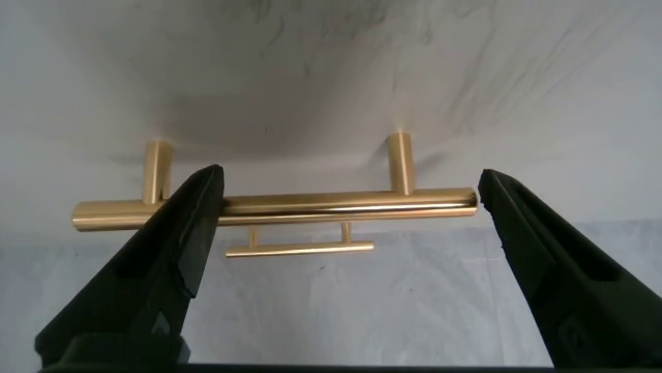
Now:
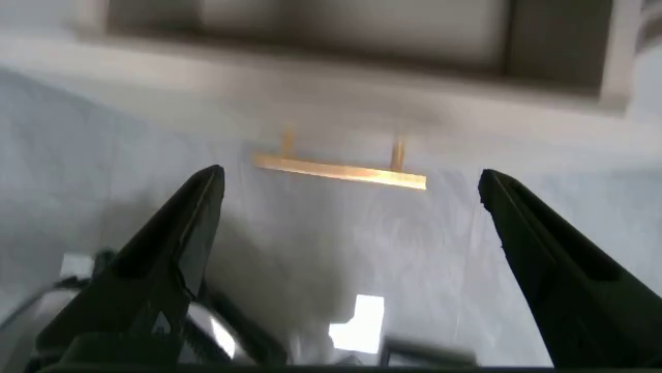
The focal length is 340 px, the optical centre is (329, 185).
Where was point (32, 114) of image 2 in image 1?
out of view
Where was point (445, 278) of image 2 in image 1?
out of view
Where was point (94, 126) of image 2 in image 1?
out of view
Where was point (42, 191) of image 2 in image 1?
out of view
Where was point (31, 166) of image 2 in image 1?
out of view
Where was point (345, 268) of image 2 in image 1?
out of view
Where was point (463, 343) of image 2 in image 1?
out of view
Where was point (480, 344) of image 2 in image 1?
out of view
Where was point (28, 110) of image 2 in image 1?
out of view
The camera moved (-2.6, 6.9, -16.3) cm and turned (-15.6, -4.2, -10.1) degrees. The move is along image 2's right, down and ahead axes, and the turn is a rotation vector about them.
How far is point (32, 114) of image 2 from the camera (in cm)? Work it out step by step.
Match in image 1: out of view, so can't triangulate
Depth ≈ 72.5 cm
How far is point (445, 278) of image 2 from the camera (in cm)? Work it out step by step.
Match in image 1: out of view, so can't triangulate
Depth ≈ 68.3 cm
